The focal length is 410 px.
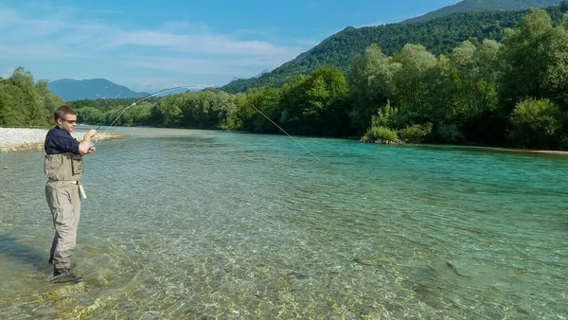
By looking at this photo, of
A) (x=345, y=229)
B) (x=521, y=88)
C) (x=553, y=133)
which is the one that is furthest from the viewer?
(x=521, y=88)

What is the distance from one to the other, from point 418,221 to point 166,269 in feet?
21.4

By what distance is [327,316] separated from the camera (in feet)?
17.1

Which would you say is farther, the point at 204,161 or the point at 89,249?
the point at 204,161

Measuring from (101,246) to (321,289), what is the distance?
174 inches

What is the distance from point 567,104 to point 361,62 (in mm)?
31052

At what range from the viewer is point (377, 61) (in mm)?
62312

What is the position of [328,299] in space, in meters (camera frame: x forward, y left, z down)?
(5.71, -0.63, 1.94)

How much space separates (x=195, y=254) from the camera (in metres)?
7.59

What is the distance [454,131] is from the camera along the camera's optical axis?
162 feet

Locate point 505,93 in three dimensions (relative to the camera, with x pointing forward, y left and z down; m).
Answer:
(45.91, -24.83, -7.46)

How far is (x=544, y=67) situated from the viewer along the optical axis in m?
41.0

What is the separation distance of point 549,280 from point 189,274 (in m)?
5.71

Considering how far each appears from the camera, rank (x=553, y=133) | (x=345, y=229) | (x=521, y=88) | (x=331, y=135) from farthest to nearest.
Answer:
(x=331, y=135) > (x=521, y=88) > (x=553, y=133) > (x=345, y=229)

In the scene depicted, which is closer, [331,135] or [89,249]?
[89,249]

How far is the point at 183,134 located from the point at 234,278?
68784mm

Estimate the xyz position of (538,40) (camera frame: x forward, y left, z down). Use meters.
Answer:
(42.53, -26.34, -12.41)

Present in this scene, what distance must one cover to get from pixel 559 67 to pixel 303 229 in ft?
135

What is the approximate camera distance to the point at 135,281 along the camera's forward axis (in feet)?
20.2

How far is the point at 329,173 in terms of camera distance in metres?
20.3

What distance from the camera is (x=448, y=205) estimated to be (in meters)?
12.4

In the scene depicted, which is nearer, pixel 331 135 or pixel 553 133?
pixel 553 133

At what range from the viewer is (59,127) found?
5871 millimetres
